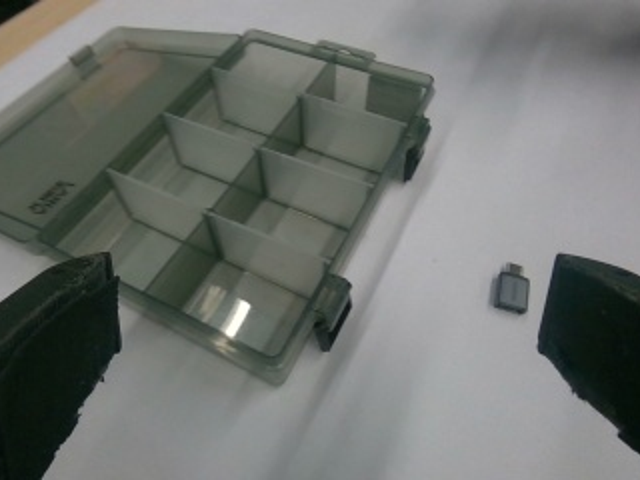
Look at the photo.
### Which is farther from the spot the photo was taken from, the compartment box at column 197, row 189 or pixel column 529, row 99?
I'd go with pixel column 529, row 99.

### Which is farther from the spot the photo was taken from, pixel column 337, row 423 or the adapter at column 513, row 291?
I'd go with the adapter at column 513, row 291.

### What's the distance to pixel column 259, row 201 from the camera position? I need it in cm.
That's 25.1 cm.

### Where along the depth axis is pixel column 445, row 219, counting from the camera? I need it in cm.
The camera is 25.6 cm from pixel column 445, row 219.

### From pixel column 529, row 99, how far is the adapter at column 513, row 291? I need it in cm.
Somewhere around 16.7 cm.

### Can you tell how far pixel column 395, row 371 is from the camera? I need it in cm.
It's roughly 20.5 cm from the lens.

